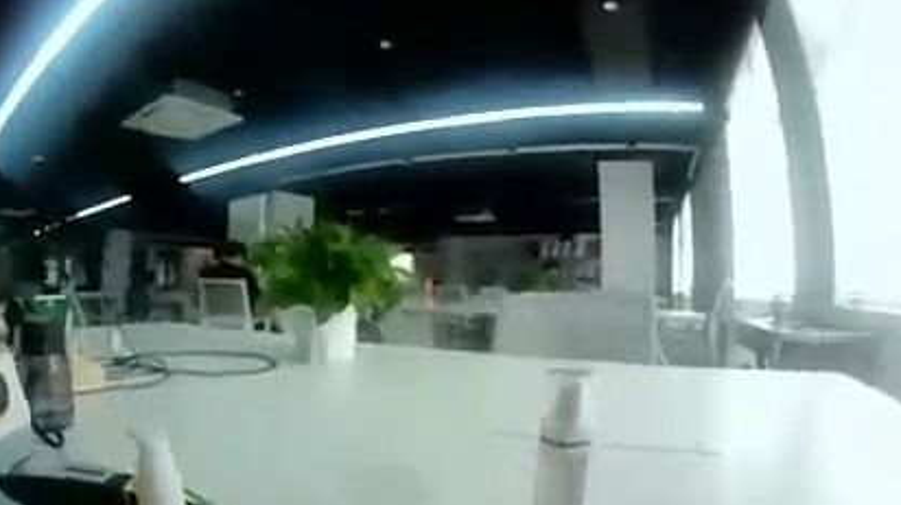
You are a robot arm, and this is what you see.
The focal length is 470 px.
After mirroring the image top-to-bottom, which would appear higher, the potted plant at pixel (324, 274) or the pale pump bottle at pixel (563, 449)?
the pale pump bottle
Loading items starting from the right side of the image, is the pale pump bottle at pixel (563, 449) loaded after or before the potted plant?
before
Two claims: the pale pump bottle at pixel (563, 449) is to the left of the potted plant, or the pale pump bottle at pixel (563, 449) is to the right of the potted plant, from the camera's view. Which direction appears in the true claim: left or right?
right
